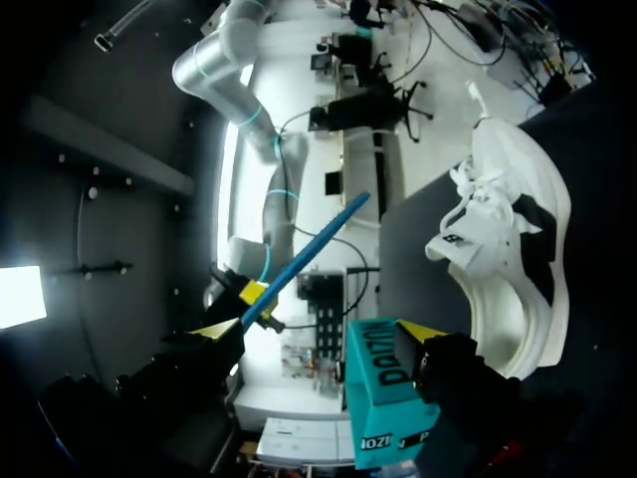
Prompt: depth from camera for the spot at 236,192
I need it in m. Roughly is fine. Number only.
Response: 3.2

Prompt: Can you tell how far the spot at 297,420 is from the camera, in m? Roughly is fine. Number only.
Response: 2.5

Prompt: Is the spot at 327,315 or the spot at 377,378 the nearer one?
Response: spot at 377,378

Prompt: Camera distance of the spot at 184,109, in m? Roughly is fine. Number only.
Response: 2.5

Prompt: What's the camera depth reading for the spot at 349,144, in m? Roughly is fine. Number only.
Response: 3.1

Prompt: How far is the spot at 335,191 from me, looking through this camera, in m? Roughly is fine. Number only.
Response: 2.9

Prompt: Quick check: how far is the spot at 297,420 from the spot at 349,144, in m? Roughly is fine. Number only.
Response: 4.6

